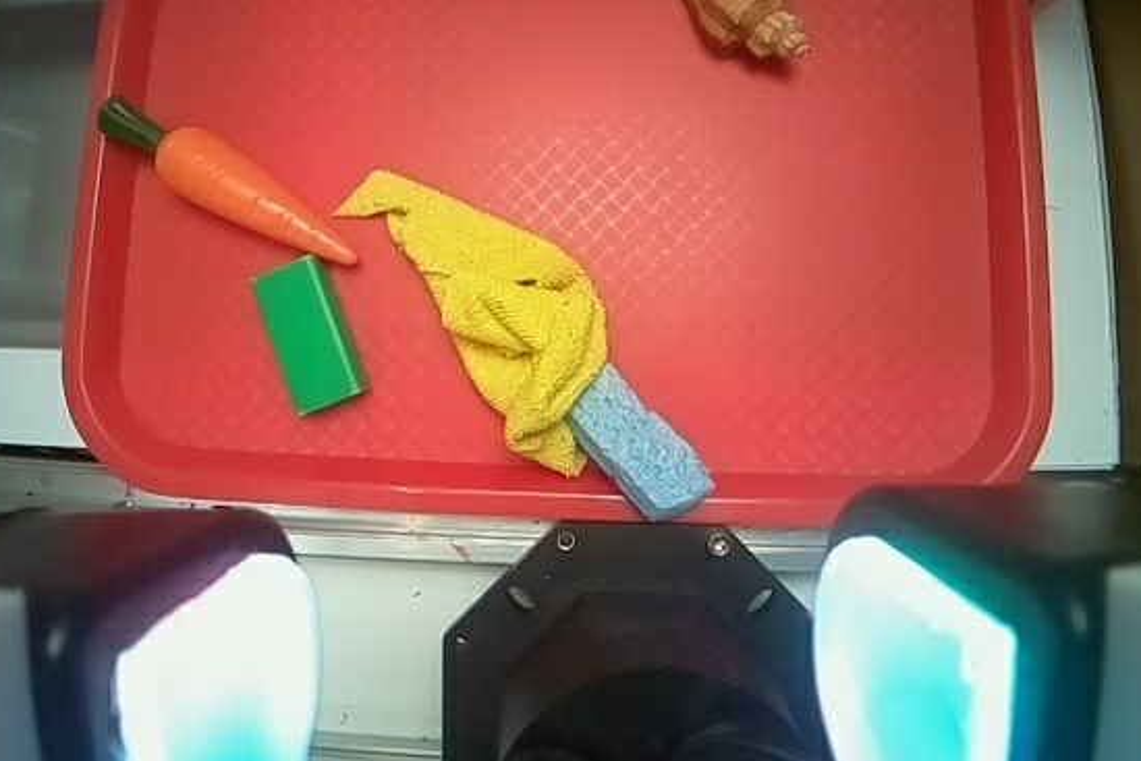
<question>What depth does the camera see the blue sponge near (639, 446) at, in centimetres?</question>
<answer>24.8 centimetres.</answer>
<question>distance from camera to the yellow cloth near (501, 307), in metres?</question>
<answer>0.253 metres.</answer>
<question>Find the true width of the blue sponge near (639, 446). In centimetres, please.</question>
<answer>2.8 centimetres.</answer>
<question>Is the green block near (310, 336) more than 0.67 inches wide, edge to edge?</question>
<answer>Yes.</answer>
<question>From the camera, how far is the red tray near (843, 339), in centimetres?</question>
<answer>28.4 centimetres.</answer>
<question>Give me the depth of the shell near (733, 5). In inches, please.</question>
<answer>10.8 inches.</answer>
